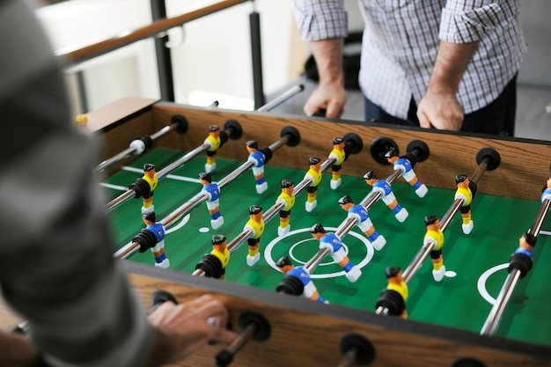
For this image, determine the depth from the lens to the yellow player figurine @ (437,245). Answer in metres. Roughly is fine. Approximately 1.7 m.
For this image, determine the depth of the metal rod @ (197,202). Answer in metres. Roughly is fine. Approximately 1.9 m.
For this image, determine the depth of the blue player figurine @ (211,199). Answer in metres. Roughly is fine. Approximately 1.9 m.
